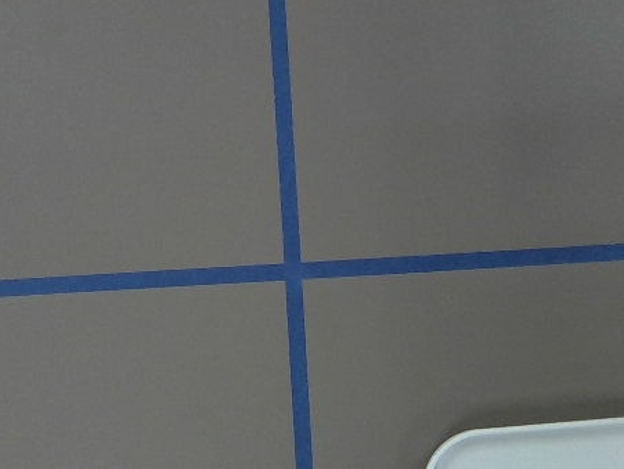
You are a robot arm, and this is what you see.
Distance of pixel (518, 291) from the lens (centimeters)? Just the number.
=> 38.0
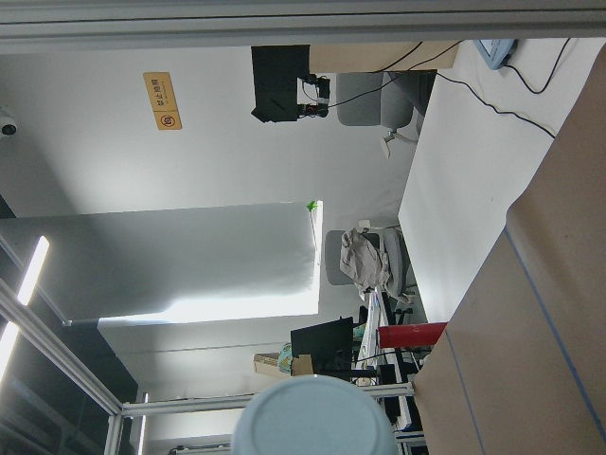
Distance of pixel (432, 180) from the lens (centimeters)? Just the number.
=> 140.4
